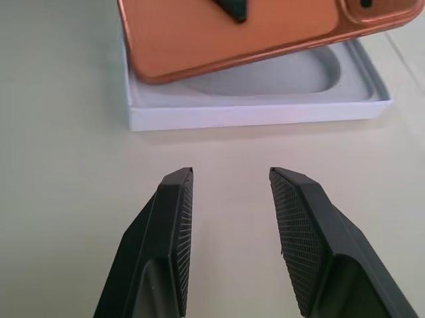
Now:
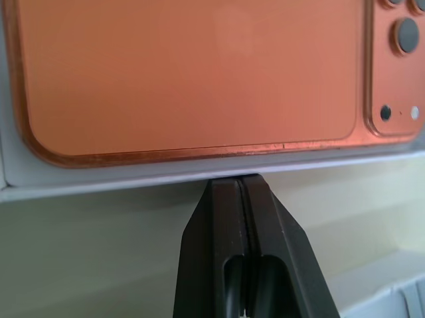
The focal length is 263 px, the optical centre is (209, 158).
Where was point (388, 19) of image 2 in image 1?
out of view
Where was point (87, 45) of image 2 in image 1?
out of view
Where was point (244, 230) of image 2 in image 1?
on the gripper
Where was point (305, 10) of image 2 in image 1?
out of view
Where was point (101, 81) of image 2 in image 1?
out of view
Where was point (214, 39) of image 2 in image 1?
out of view
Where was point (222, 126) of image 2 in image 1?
out of view
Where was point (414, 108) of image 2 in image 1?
out of view
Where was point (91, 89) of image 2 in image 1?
out of view
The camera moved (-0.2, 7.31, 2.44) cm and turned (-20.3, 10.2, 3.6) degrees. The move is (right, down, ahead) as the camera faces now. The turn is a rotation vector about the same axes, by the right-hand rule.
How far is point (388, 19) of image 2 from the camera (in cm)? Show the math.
Match in image 1: out of view, so can't triangulate
Estimated depth ≈ 10.6 cm
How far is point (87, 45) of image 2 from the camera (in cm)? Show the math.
Match in image 1: out of view, so can't triangulate
Estimated depth ≈ 6.7 cm
